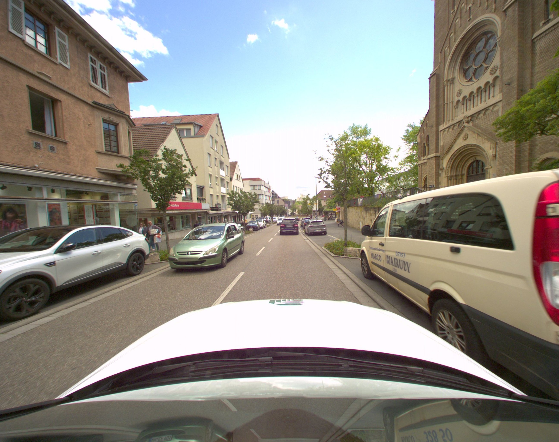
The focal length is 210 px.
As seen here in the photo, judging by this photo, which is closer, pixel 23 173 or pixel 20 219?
pixel 23 173

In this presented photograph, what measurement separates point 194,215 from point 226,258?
1866cm

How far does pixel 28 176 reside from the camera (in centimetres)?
743

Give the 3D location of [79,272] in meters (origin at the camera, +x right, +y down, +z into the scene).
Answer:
(-4.48, 1.15, 4.59)

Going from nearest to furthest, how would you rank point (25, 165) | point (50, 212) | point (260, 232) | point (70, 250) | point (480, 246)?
point (480, 246) → point (70, 250) → point (25, 165) → point (50, 212) → point (260, 232)

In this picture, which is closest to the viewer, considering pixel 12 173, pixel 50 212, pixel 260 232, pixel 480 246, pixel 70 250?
pixel 480 246

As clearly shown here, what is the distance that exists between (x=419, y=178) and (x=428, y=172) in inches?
122

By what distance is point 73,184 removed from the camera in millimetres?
9015

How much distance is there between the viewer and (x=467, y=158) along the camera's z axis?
17.8m

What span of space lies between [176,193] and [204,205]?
52.5ft

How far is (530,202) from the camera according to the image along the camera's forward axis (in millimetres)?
1443

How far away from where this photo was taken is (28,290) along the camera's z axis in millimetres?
3713

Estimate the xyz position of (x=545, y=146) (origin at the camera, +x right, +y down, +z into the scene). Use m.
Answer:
(15.15, -4.14, 12.07)

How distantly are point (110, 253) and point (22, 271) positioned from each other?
1858mm

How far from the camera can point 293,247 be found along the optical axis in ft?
37.9

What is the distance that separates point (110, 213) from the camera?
12.3 m

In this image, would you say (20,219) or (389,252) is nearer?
(389,252)

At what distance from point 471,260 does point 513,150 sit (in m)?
17.8

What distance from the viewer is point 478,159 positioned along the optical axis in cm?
1703

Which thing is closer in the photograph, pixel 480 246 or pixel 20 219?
pixel 480 246

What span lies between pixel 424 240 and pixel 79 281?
6.62 m

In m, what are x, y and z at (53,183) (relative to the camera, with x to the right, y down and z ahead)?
(-9.09, -1.42, 8.26)

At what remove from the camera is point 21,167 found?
23.7 ft
